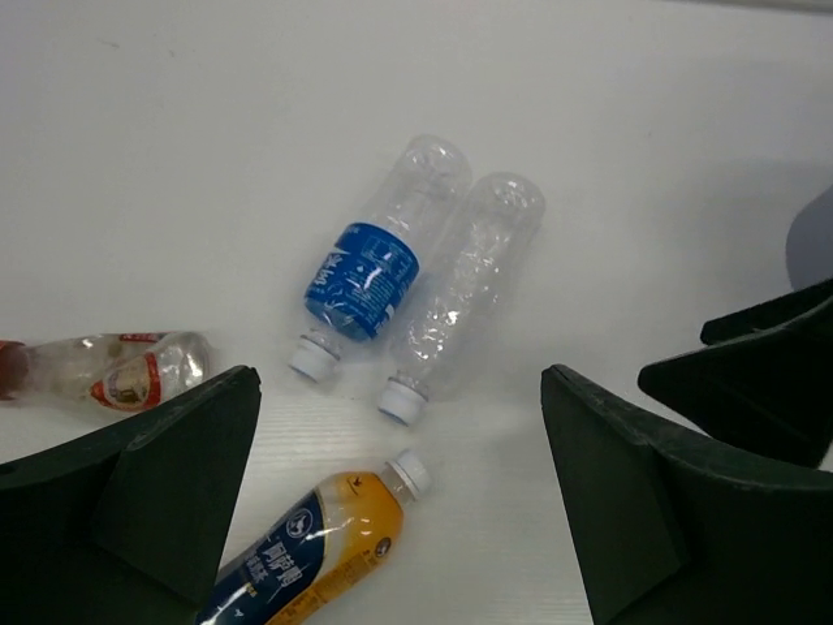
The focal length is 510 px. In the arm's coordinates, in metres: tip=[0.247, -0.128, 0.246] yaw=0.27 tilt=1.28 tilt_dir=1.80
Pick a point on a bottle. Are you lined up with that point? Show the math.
Bottle: pixel (336, 534)
Spot straight below the gripper: (374, 466)
Offset right in the picture ≈ -0.023 m
Offset up in the picture ≈ -0.046 m
Picture right, in the arm's axes = (cos(yaw), sin(yaw)) = (cos(0.27), sin(0.27)) = (0.964, 0.267)
Picture up, in the arm's axes = (-sin(yaw), cos(yaw)) = (-0.267, 0.964)
Move = offset right * picture right + offset up * picture up = -0.023 * (0.964, 0.267) + (-0.046) * (-0.267, 0.964) = (-0.010, -0.050) m
New position = tip + move = (0.247, -0.128) + (-0.010, -0.050) = (0.237, -0.178) m
Length of the move = sqrt((-0.010)^2 + (-0.050)^2) = 0.051 m
Lined up (within 0.02 m)? 0.051 >= 0.02, so no
